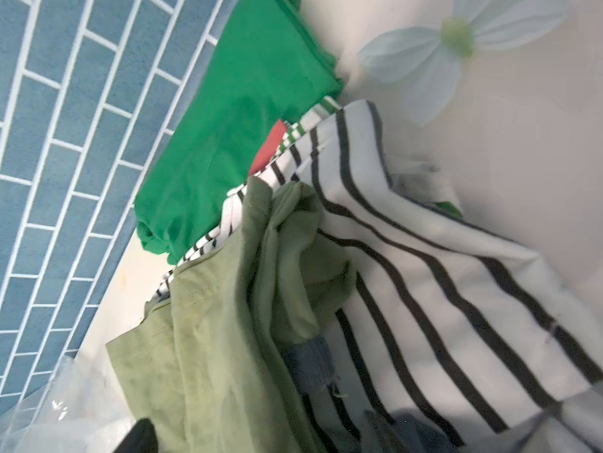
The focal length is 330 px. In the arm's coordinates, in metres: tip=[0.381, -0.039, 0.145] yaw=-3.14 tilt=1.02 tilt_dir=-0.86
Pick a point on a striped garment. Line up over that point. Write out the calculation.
Striped garment: at (464, 339)
Where the gripper would land: (256, 427)
Offset right in the image ≈ 0.031 m
Offset up in the image ≈ 0.022 m
Image right, in the arm's axes = (cos(yaw), sin(yaw)) = (cos(-3.14), sin(-3.14)) = (-1.000, -0.002)
Image up, in the arm's axes = (-sin(yaw), cos(yaw)) = (0.002, -1.000)
Move = offset right * image right + offset up * image up = 0.031 * (-1.000, -0.002) + 0.022 * (0.002, -1.000) = (-0.031, -0.022) m
New position = tip + move = (0.381, -0.039) + (-0.031, -0.022) = (0.350, -0.061) m
Length of the move = sqrt((-0.031)^2 + (-0.022)^2) = 0.038 m
Lined up already (within 0.02 m)? 0.038 >= 0.02, so no
